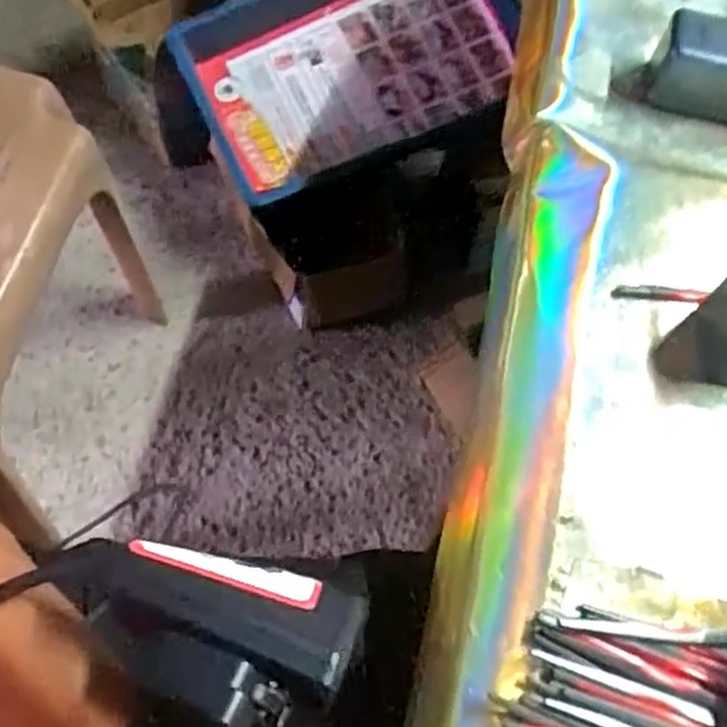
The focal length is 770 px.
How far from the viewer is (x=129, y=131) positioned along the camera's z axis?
3.610ft

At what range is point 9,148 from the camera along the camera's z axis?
67.5 centimetres

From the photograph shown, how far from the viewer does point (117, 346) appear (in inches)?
39.80

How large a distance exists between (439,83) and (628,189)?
537 mm

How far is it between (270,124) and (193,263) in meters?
0.223

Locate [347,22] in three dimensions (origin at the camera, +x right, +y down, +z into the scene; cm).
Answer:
(-2.2, -45.4, 101.3)

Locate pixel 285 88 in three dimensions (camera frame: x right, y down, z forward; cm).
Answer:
(-10.2, -35.7, 98.5)

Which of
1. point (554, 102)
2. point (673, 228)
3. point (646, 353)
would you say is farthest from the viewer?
point (554, 102)

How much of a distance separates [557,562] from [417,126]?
72.9 centimetres

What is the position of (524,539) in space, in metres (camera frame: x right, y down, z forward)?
(0.083, 0.091, 0.411)

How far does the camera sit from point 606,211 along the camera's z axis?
0.506m

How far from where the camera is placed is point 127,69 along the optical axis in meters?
0.988

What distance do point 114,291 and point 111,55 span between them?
31.1cm

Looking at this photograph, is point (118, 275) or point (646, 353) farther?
point (118, 275)

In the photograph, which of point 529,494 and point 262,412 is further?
point 262,412

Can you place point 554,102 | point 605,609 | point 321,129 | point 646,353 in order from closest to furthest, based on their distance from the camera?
point 605,609, point 646,353, point 554,102, point 321,129

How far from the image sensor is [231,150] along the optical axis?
1.021 m

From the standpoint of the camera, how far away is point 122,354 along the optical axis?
1.010m

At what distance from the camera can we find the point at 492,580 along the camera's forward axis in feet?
1.341

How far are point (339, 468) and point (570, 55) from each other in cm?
54.0

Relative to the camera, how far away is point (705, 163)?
1.836 feet

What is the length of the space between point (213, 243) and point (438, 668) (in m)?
0.785

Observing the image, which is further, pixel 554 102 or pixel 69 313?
pixel 69 313
